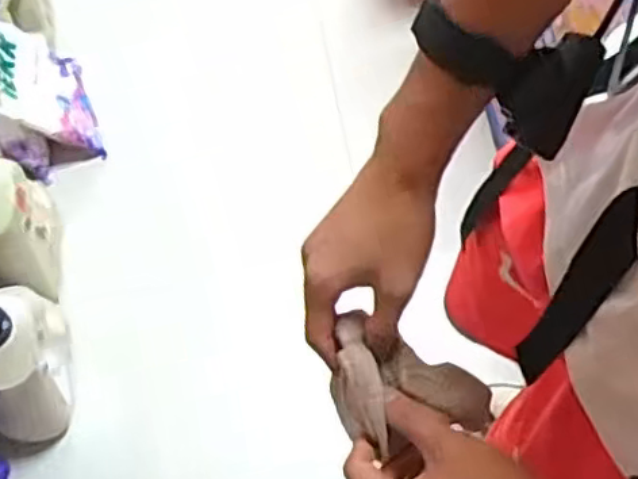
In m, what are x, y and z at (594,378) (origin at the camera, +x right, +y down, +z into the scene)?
(0.173, 0.087, 0.494)

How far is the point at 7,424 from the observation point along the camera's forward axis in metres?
1.25

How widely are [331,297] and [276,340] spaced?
1.55m

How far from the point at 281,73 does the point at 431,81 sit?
1.71 meters

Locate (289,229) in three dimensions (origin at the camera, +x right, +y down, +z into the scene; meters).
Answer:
(-0.076, -0.027, 2.069)

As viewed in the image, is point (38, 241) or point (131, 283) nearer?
point (38, 241)

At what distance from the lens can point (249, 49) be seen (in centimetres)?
208.4

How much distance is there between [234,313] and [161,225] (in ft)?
0.95

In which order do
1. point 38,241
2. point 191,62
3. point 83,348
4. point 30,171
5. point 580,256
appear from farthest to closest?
point 191,62 > point 83,348 > point 30,171 > point 38,241 > point 580,256

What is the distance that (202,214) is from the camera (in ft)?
6.48

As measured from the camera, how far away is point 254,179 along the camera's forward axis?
2022 millimetres

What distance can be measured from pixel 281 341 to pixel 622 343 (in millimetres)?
1601

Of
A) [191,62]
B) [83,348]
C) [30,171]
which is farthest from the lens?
[191,62]

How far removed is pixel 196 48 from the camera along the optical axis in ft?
6.46

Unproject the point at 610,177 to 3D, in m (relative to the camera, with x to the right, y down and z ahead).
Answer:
(0.180, -0.038, 0.485)

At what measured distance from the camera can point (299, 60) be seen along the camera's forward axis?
2.11m

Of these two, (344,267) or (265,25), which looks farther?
(265,25)

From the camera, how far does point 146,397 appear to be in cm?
180.5

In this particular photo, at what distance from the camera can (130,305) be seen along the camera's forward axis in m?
1.88

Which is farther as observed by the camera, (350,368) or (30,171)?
(30,171)

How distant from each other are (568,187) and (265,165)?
154.3 centimetres

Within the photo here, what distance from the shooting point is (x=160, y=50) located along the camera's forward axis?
189.2cm

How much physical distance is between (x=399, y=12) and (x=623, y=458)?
1644 millimetres
